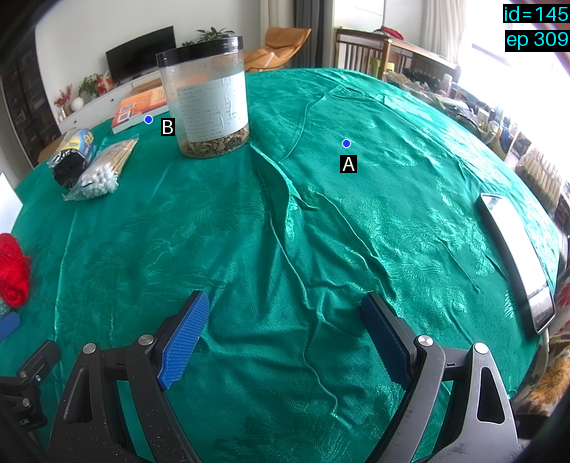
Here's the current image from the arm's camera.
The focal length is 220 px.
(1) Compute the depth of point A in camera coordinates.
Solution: about 22.0 cm
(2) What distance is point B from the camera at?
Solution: about 30.2 cm
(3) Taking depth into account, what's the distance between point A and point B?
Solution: about 33.9 cm
